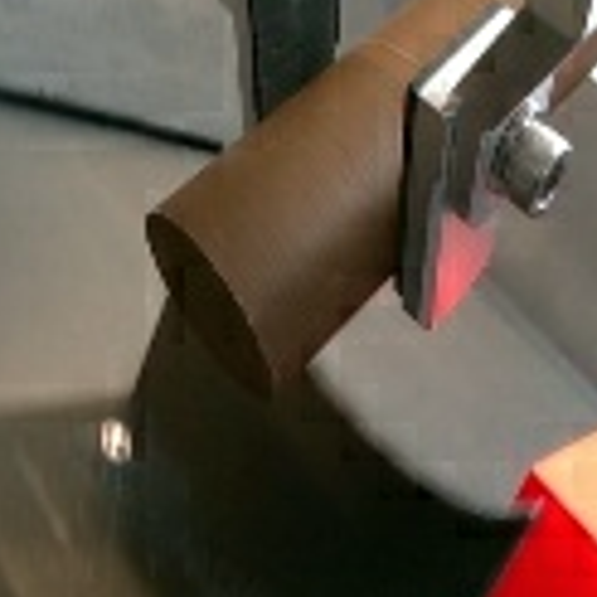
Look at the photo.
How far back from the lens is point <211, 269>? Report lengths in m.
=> 0.120 meters
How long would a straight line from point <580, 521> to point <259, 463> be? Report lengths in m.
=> 0.114 meters
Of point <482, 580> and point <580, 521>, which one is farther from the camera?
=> Point <580, 521>
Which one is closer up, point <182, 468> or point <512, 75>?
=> Point <512, 75>
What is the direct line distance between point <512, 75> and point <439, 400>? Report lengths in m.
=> 0.298 meters
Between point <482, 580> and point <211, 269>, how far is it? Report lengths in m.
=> 0.099 meters
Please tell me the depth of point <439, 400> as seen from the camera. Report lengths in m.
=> 0.399 meters
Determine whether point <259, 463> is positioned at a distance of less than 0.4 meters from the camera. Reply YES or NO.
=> YES
